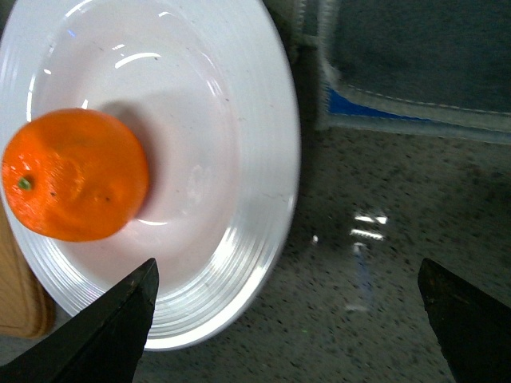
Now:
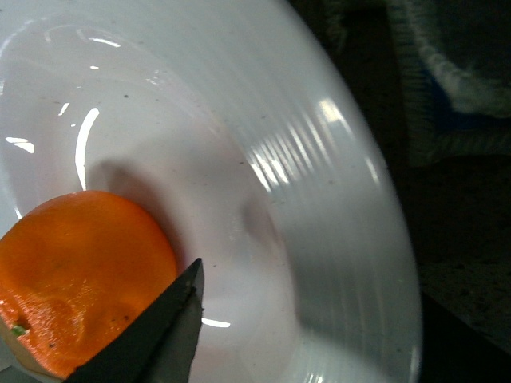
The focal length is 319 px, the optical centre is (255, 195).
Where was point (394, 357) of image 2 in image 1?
on the gripper
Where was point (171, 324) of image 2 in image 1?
on the gripper
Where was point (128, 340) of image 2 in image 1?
on the gripper
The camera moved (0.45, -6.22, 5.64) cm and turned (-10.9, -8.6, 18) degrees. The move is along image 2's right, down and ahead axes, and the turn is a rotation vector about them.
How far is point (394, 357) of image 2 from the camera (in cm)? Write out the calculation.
Match in image 1: it moves with the camera, so can't triangulate
Depth by eye ≈ 7.5 cm
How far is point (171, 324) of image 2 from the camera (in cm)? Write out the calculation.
Match in image 1: it moves with the camera, so can't triangulate
Depth by eye ≈ 7.3 cm
